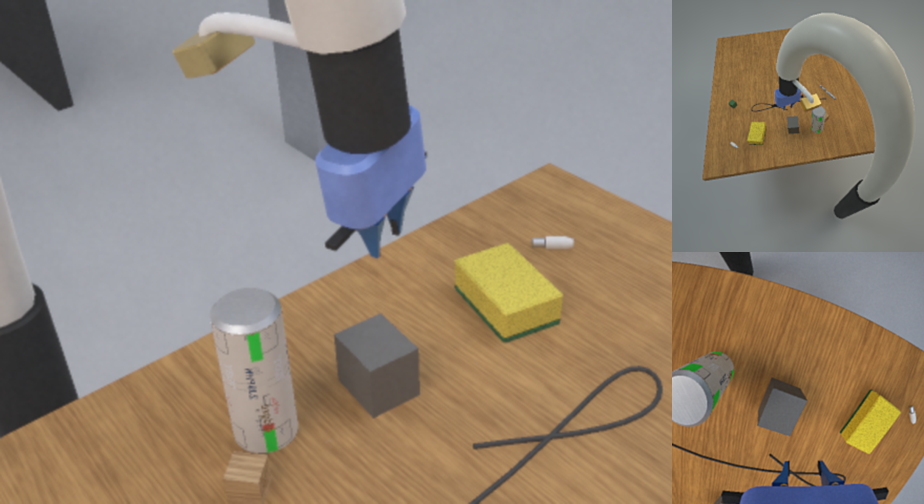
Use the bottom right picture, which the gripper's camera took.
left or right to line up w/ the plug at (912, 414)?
Right.
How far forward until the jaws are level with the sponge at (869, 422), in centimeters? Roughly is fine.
13 centimeters.
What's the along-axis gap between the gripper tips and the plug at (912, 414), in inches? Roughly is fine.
6 inches.
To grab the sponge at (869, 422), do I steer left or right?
Right.
